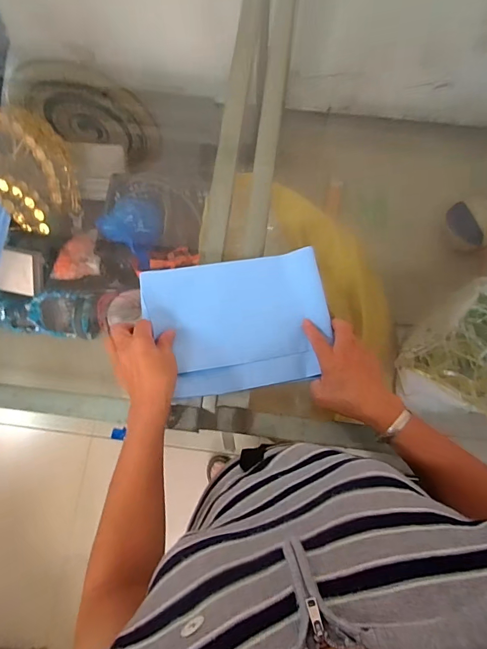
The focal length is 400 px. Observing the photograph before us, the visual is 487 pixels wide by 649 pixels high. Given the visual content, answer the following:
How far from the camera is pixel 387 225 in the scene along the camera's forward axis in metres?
1.92

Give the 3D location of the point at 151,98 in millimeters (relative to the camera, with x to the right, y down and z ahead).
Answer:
(-441, -1085, 1931)

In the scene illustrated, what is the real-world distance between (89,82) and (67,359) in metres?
1.30

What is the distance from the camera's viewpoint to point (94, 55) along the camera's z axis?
1.72 metres

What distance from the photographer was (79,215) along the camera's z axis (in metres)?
1.60

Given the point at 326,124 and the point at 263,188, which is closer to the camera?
the point at 263,188

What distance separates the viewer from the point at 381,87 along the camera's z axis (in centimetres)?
169.8

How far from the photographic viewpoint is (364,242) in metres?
2.06

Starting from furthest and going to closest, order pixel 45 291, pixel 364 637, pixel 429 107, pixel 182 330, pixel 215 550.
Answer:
pixel 429 107, pixel 45 291, pixel 182 330, pixel 215 550, pixel 364 637

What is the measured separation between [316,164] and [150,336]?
146.0 centimetres

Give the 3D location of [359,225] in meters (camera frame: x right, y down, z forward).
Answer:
(0.590, -0.501, 2.048)

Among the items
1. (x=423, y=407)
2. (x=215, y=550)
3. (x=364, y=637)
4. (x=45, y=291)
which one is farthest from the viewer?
(x=45, y=291)

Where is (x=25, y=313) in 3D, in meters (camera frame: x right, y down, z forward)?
(-0.825, -0.041, 1.529)

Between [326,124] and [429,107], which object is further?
[326,124]

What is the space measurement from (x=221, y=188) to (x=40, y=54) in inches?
64.43

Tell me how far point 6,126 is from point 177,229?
0.67 metres

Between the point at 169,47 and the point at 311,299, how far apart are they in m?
1.63

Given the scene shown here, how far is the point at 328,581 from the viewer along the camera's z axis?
272 mm

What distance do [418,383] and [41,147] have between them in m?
1.49

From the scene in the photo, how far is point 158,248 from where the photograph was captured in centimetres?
149.1

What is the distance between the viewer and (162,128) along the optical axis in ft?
6.75

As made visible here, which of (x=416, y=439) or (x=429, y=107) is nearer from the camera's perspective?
(x=416, y=439)

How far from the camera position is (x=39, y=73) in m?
1.86
